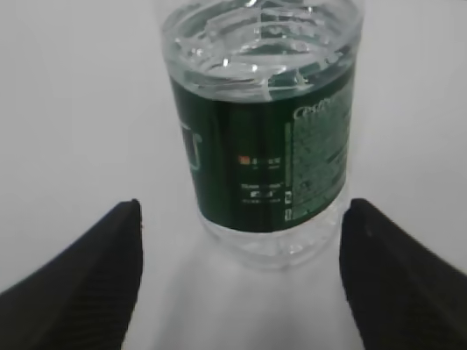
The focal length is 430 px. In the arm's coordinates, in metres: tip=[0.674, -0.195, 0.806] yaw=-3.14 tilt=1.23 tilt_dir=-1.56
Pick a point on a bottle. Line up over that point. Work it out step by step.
Bottle: pixel (262, 132)
Going straight down, the gripper lands at: (241, 297)
Error right in the image: about 0.007 m
Error up in the image: about 0.016 m
Image right, in the arm's axes = (cos(yaw), sin(yaw)) = (cos(-3.14), sin(-3.14)) = (-1.000, -0.002)
Image up, in the arm's axes = (-sin(yaw), cos(yaw)) = (0.002, -1.000)
Move = error right * image right + error up * image up = 0.007 * (-1.000, -0.002) + 0.016 * (0.002, -1.000) = (-0.007, -0.016) m
Target = tip + move = (0.674, -0.195) + (-0.007, -0.016) = (0.667, -0.211) m
Distance to move = sqrt((-0.007)^2 + (-0.016)^2) = 0.017 m
Lined up to begin with (within 0.02 m)? 0.017 < 0.02, so yes
